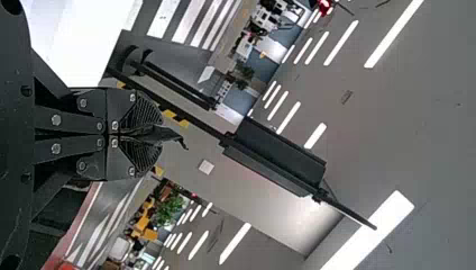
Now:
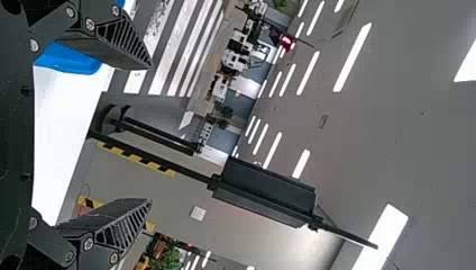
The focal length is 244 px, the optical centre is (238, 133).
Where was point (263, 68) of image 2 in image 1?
[293, 31]
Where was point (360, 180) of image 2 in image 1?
[373, 162]
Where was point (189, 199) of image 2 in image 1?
[199, 152]
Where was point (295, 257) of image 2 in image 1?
[292, 223]
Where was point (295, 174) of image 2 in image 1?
[307, 146]
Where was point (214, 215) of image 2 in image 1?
[222, 171]
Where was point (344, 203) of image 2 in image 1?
[350, 181]
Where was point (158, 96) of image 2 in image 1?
[181, 44]
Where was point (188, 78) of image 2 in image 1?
[213, 30]
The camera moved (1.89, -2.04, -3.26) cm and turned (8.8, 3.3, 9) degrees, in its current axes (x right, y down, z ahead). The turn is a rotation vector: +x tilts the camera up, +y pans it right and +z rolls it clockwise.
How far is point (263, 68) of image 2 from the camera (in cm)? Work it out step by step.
Match in image 1: (293, 31)
Lens distortion: small
With the camera's turn undone = (293, 31) rotated by (-8.8, -3.3, -9) degrees = (263, 68)
Parallax in x = 263 - 263 = 0 px, too small to triangulate
Depth ≈ 937.6 cm
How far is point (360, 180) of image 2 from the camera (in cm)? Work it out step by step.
Match in image 1: (373, 162)
Lens distortion: small
With the camera's turn undone = (373, 162) rotated by (-8.8, -3.3, -9) degrees = (364, 179)
Parallax in x = 364 - 360 = 4 px, too small to triangulate
Depth ≈ 257.4 cm
